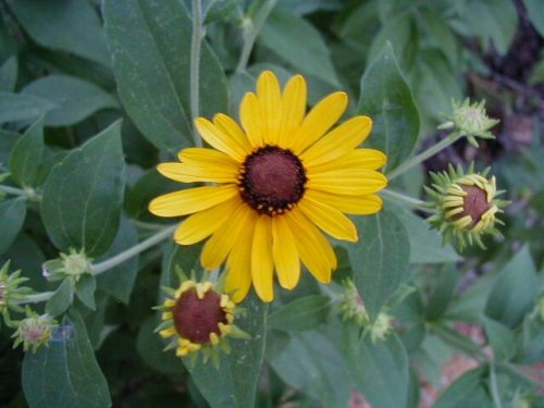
1. What's the range from the camera to the yellow flower?
291mm
2. The yellow petal at pixel x=240, y=264 is how far from the camera?
299mm
3. So is the bud with reddish center at pixel x=465, y=206 further from the camera than 600mm, would you say? Return a boolean.
False
4. Using depth, how far is the yellow petal at pixel x=240, y=264 from the bud with reddish center at pixel x=465, y=206?
68mm
5. From the camera, how far is the spot at x=543, y=16?
409mm
6. How far does the camera sit from the green leaf at pixel x=86, y=195?
318mm
7. What's the z-distance of the green stem at pixel x=132, y=250 from the camera?
311mm
8. Any idea how far the green leaf at pixel x=86, y=195 is from the green stem at pixel x=132, y=250?
24mm
